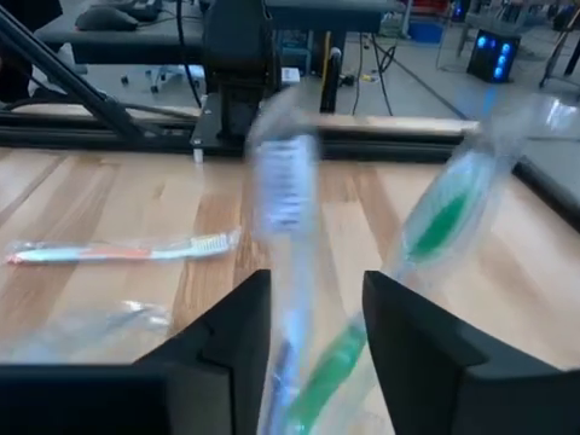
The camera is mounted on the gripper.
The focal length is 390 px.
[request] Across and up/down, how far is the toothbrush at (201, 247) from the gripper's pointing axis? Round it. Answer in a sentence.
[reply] It's 8 cm to the left and 9 cm down in the gripper's frame.
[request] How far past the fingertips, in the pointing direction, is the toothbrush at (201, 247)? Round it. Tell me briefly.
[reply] About 22 cm, forward only.
